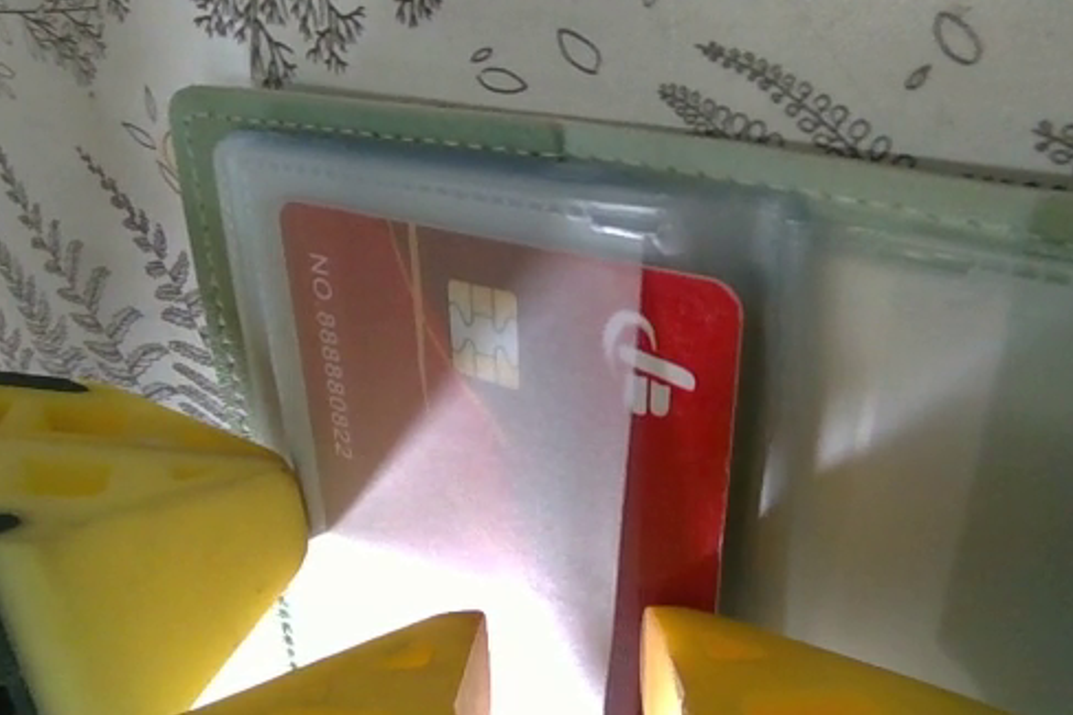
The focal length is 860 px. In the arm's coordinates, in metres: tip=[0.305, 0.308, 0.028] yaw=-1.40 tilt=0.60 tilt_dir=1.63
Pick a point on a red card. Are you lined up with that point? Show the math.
Red card: pixel (522, 405)
Where the gripper would land if lowered straight down: (597, 622)
Gap right in the image ≈ -0.009 m
Gap up in the image ≈ 0.026 m
Image right, in the arm's axes = (cos(yaw), sin(yaw)) = (cos(-1.40), sin(-1.40)) = (0.170, -0.985)
Image up, in the arm's axes = (-sin(yaw), cos(yaw)) = (0.985, 0.170)
Move = gap right × image right + gap up × image up = -0.009 × (0.170, -0.985) + 0.026 × (0.985, 0.170) = (0.024, 0.013) m
New position = tip + move = (0.305, 0.308) + (0.024, 0.013) = (0.329, 0.321) m
Distance to move = √(0.024² + 0.013²) = 0.027 m
Lined up (within 0.02 m)? 0.027 ≥ 0.02, so no
